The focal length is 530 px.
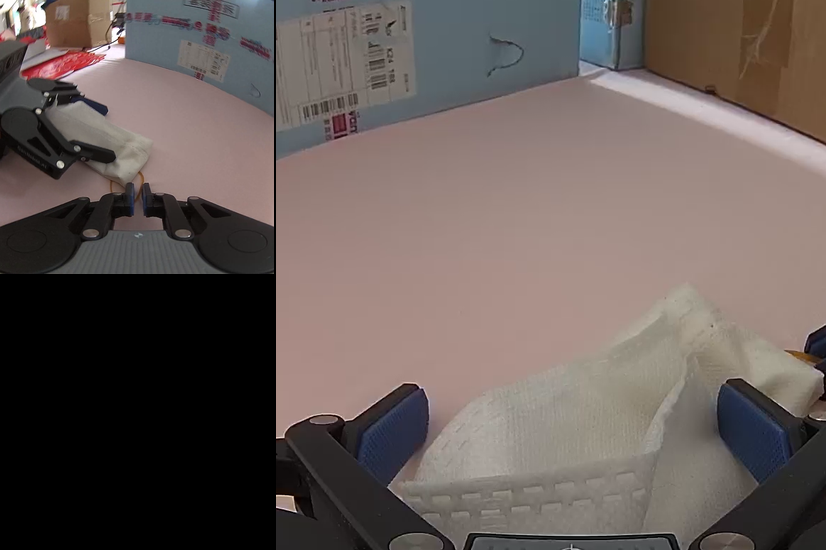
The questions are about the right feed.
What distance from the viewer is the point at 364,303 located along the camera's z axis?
0.707 ft

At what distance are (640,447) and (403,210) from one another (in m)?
0.19

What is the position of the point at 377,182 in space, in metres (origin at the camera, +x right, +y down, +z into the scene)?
(-0.106, -0.055, 0.307)

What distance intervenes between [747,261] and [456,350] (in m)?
0.14

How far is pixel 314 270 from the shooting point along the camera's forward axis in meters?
0.23

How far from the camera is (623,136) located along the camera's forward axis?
0.37 metres

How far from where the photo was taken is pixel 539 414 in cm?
15.1

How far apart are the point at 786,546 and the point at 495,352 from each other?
14.3 cm

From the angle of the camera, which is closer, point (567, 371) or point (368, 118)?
point (567, 371)

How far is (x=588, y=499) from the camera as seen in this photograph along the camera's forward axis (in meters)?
0.12

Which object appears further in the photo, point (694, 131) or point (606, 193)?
point (694, 131)

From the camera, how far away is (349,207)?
281mm

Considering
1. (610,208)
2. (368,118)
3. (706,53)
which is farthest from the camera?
(706,53)

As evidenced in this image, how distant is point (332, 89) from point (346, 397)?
25.9 centimetres

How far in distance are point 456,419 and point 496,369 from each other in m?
0.04

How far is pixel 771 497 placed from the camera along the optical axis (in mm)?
71

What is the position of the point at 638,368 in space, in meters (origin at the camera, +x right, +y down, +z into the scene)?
(0.028, 0.030, 0.166)

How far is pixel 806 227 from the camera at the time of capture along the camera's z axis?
0.27 m

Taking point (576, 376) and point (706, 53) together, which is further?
point (706, 53)

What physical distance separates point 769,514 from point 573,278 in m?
0.17

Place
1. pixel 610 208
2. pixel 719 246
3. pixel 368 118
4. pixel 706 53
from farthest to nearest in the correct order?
1. pixel 706 53
2. pixel 368 118
3. pixel 610 208
4. pixel 719 246

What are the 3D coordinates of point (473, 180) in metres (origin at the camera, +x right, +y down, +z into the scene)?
(-0.045, -0.055, 0.307)

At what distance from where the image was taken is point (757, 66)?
400 mm
